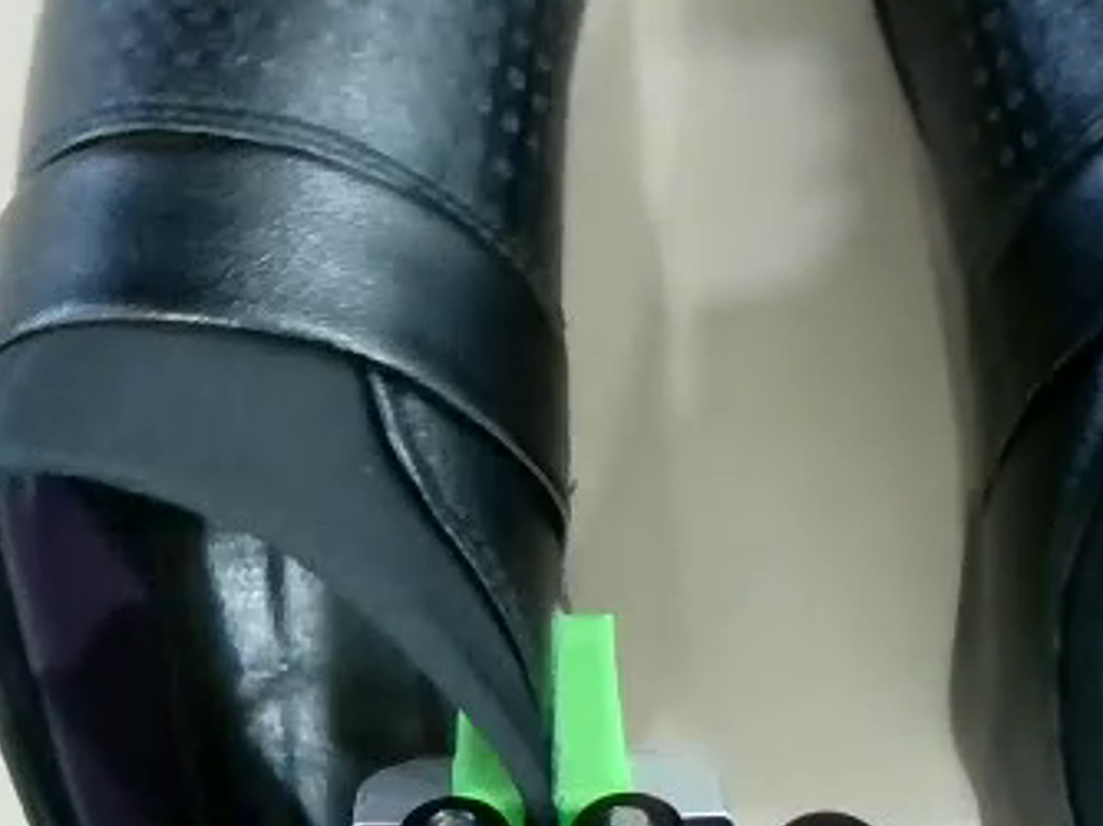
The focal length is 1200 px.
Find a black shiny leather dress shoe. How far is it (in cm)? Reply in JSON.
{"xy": [255, 480], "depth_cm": 10.4}
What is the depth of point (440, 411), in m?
0.115
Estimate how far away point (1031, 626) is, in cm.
14.8
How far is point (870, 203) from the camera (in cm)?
21.4
